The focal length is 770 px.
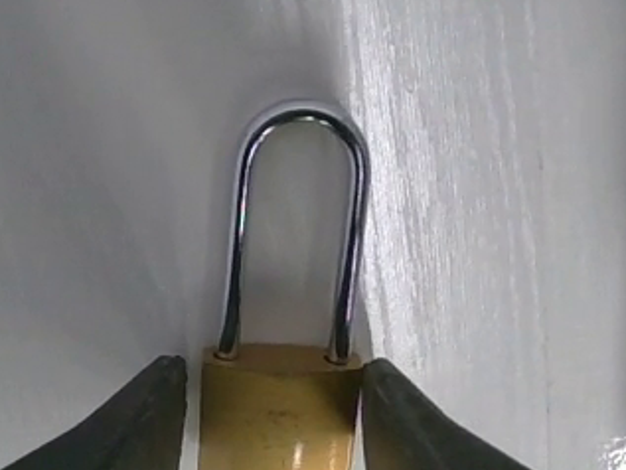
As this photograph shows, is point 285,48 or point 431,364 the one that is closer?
point 285,48

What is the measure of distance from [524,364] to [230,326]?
63 mm

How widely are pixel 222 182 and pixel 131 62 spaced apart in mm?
26

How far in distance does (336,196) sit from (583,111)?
0.048m

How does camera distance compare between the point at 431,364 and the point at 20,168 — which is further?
the point at 431,364

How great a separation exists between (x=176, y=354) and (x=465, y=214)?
0.062 meters

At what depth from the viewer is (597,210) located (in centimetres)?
15.1

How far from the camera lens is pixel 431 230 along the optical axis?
14.8 centimetres

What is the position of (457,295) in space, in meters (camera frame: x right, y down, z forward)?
(0.029, 0.012, 0.153)

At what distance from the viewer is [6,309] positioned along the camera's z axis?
14.1 centimetres

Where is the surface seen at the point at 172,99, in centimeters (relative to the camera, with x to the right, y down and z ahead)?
(-2.4, -2.3, 13.3)

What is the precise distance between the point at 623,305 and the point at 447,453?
0.265 feet

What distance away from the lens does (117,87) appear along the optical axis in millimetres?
131

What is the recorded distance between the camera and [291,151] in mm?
139

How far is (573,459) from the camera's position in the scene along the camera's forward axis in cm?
17.2

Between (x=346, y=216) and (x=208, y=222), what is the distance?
26 mm

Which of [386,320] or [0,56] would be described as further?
[386,320]

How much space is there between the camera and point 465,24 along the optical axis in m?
0.135

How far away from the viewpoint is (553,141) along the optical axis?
145 millimetres

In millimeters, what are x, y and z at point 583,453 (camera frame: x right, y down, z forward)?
(61, 49, 172)

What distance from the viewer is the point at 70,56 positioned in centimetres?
12.8
